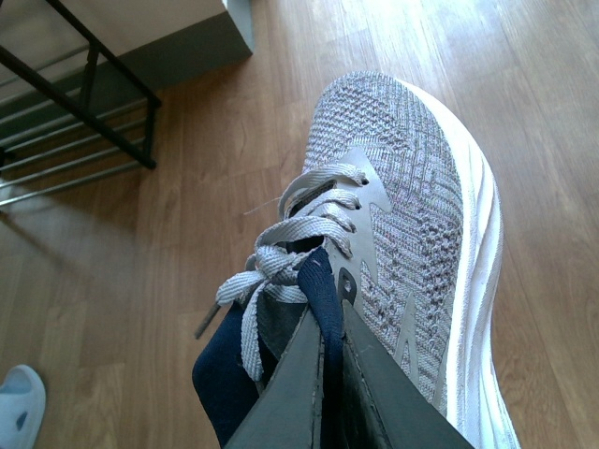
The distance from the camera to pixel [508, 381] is 47 centimeters.
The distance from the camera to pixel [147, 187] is 80 centimeters.
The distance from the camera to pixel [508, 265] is 52 centimeters.
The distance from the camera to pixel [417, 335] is 12 centimeters.
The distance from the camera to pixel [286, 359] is 7 centimeters.
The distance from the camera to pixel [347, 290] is 11 centimeters.
